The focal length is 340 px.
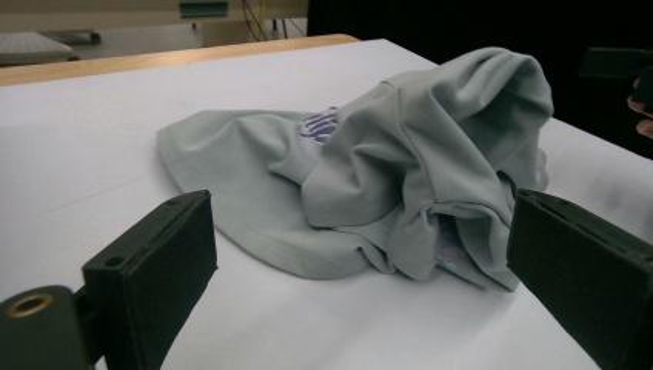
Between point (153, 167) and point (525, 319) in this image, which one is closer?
point (525, 319)

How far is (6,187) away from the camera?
0.751 ft

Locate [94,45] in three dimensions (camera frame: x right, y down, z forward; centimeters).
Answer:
(-114.4, -68.9, 163.5)

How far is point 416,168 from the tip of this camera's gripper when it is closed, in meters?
0.09

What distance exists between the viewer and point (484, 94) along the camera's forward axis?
0.19m

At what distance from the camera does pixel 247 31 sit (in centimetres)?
158.8

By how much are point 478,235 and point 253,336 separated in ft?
0.47

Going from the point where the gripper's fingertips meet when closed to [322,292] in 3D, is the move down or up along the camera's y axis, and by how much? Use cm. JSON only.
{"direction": "down", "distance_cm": 5.8}

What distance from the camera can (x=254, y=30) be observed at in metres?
1.52

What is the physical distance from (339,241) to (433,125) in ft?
0.31

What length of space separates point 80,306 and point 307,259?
0.523 feet

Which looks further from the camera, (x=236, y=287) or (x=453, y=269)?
(x=453, y=269)

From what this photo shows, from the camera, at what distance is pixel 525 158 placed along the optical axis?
0.725 ft

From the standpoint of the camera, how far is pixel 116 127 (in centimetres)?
30.0

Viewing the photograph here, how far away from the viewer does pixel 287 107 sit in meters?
0.38

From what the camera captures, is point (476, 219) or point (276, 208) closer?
point (476, 219)

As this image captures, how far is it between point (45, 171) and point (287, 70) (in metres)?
0.31

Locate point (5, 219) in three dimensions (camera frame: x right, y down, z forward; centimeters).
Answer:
(-20.2, 2.2, 20.9)

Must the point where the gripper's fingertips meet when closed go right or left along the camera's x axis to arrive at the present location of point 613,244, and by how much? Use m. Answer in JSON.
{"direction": "right", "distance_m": 0.046}

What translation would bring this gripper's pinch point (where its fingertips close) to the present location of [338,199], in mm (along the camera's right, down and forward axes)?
(-2, 2, 104)

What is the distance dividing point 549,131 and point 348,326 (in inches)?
16.63

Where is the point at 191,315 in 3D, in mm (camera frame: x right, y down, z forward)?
(-74, 71, 182)

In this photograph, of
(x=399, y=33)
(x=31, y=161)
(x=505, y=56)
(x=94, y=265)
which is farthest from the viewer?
(x=399, y=33)

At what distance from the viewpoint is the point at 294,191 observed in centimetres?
26.1

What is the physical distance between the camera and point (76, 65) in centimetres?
40.5

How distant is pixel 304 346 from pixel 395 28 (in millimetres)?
1009

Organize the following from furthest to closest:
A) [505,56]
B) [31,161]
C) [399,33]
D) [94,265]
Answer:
[399,33]
[31,161]
[505,56]
[94,265]
